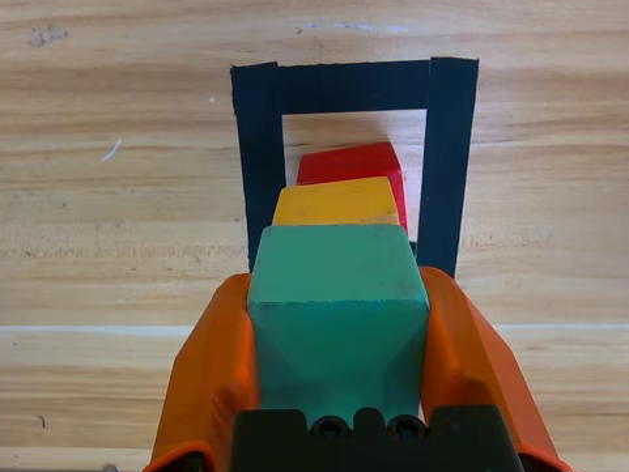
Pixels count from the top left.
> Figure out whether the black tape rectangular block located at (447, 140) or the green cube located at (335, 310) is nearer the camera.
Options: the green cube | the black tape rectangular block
the green cube
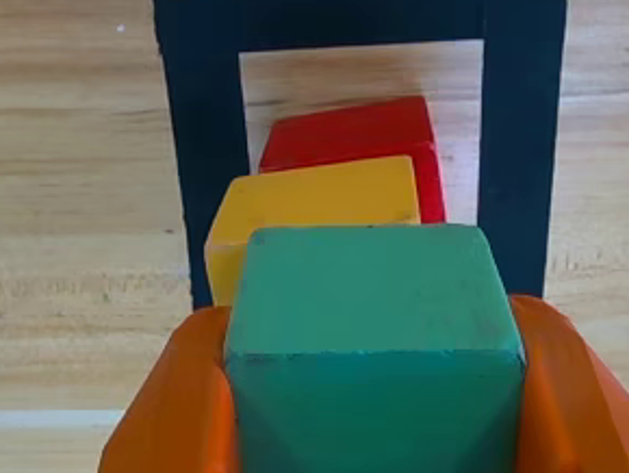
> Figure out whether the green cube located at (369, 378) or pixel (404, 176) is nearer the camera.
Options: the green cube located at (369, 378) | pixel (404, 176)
the green cube located at (369, 378)
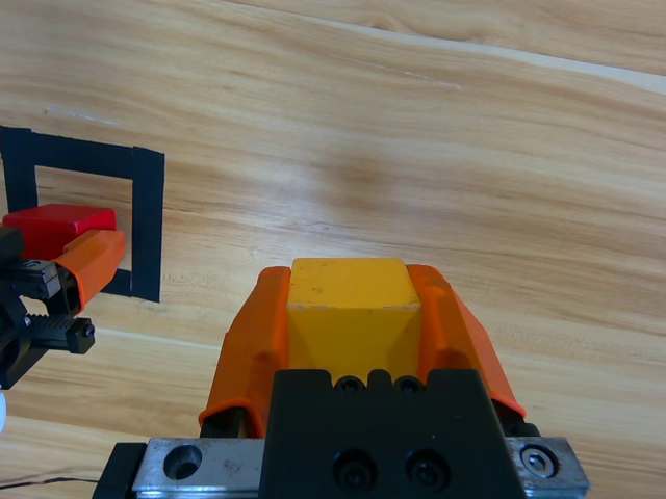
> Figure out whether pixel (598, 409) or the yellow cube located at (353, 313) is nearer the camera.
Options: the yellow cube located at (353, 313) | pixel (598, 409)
the yellow cube located at (353, 313)
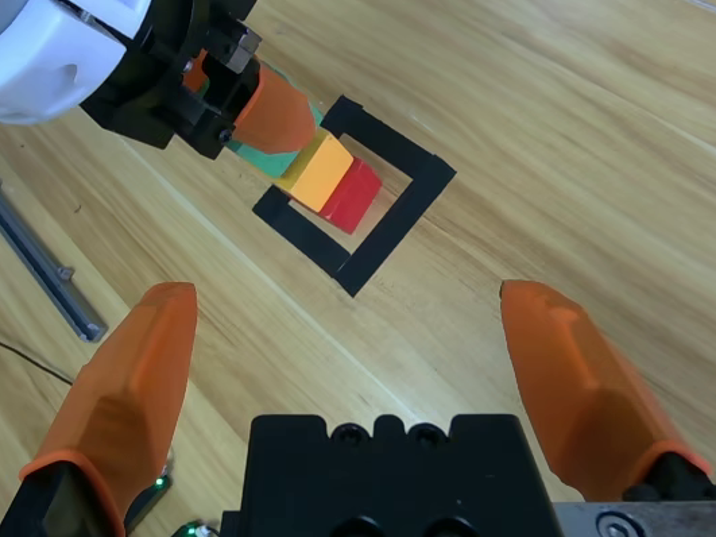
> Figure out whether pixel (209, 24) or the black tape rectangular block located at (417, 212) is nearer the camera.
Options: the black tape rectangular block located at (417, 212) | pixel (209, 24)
pixel (209, 24)
